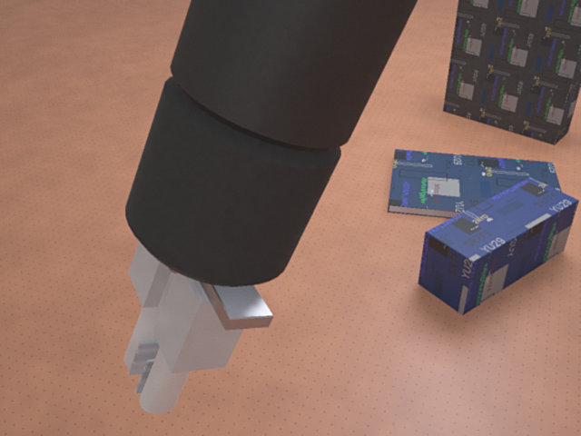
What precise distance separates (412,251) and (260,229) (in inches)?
21.96

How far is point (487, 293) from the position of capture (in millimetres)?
661

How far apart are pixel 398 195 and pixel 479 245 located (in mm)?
205

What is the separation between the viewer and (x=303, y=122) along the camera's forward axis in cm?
18.6

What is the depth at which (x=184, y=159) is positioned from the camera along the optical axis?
7.72 inches

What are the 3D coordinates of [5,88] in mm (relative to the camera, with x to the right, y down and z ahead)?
(-531, -241, 1155)

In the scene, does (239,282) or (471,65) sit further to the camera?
(471,65)

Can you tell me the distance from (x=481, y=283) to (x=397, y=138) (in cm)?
38.8

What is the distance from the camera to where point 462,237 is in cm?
64.0

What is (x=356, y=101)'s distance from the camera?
19.3 cm

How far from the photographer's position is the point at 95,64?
4.096 ft

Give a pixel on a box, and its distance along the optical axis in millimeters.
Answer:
(495, 243), 630 millimeters

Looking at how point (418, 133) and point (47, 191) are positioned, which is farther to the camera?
point (418, 133)

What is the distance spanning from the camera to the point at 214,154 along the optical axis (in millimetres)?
191

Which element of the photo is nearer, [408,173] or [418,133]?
[408,173]

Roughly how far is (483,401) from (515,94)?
0.560m

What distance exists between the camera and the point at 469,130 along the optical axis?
0.996 meters

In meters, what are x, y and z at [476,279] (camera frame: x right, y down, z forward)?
(0.188, 0.062, 0.628)
